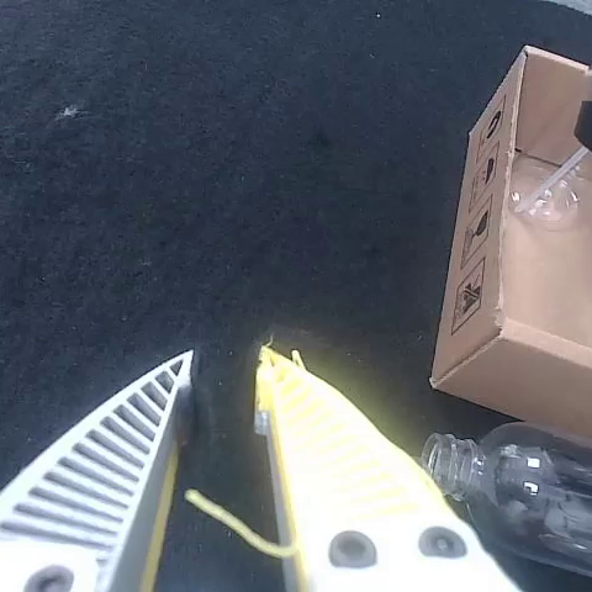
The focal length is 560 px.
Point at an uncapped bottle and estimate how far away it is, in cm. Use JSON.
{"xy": [549, 495], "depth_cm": 17.1}
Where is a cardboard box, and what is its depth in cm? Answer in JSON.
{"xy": [493, 273], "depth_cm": 19.6}
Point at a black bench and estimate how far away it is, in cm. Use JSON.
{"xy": [63, 185], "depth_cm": 24.3}
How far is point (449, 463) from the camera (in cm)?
17.6
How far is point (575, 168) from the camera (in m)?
0.26
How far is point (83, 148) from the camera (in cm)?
25.5
